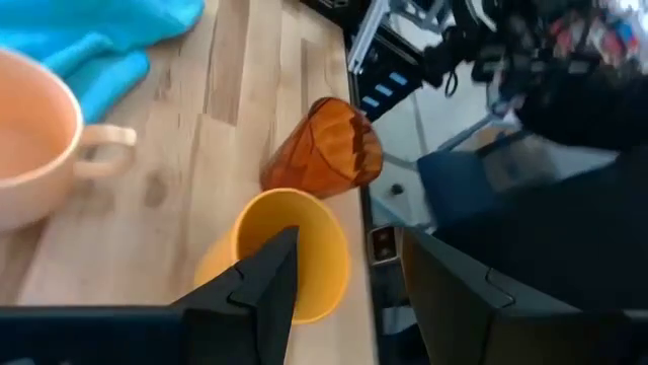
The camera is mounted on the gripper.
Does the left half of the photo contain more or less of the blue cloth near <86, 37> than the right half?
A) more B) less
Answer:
A
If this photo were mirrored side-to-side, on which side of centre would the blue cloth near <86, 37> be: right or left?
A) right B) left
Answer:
A
